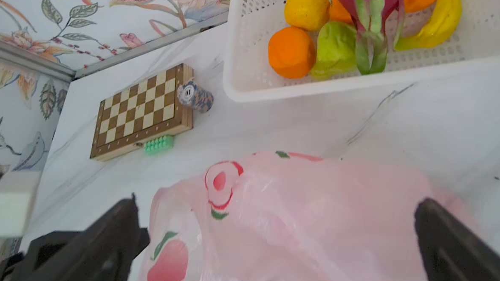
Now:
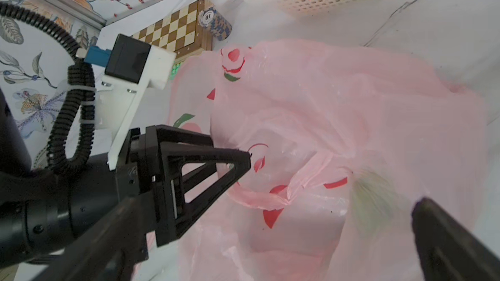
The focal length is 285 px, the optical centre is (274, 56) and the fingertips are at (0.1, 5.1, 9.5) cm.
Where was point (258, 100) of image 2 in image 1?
[252, 248]
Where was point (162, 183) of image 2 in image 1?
out of view
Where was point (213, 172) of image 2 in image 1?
out of view
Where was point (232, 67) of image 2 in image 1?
[218, 200]
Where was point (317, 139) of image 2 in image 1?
out of view
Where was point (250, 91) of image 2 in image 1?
[240, 230]
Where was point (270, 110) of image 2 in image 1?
[267, 269]
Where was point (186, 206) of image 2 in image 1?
out of view
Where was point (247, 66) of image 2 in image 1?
[236, 198]
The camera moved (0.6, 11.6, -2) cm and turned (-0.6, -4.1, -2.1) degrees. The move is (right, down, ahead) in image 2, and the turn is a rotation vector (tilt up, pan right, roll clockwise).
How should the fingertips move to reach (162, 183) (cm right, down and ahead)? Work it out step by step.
Same point in image 1: out of view, so can't triangulate
Depth ~ 20.1 cm
Right of the camera ~ -7.9 cm
Down from the camera ~ 8.4 cm
From the fingertips = (right, down, depth) - fingertips = (-7.9, 8.4, 20.1) - (0.1, 5.1, 9.5) = (-8.0, 3.3, 10.6) cm
Between the fingers? no
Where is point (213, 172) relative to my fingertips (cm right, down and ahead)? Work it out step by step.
Same point in image 1: out of view, so can't triangulate
Depth ~ 26.7 cm
Right of the camera ~ -5.7 cm
Down from the camera ~ 10.1 cm
From the fingertips = (right, down, depth) - fingertips = (-5.7, 10.1, 26.7) - (0.1, 5.1, 9.5) = (-5.8, 5.0, 17.2) cm
Between the fingers? no
